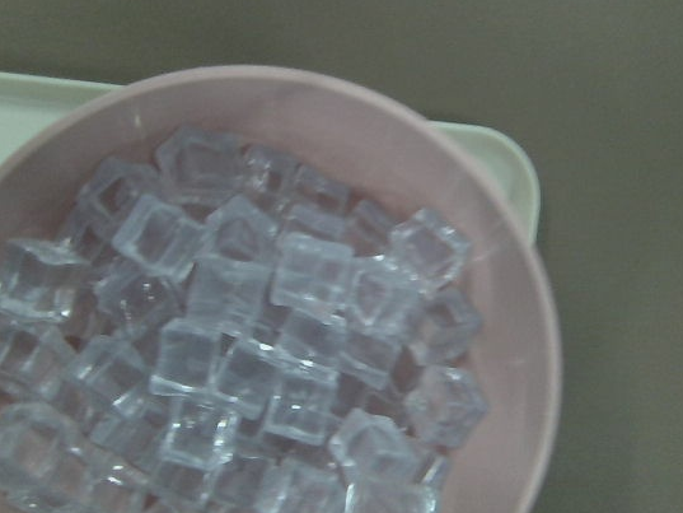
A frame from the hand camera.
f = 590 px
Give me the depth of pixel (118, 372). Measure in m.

0.213 m.

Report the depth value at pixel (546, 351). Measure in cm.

19.0 cm.

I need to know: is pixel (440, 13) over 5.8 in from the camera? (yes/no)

Yes.

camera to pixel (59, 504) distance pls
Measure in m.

0.206 m.

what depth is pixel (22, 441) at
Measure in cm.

19.8 cm.

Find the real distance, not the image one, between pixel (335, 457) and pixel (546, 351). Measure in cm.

8.8 cm.

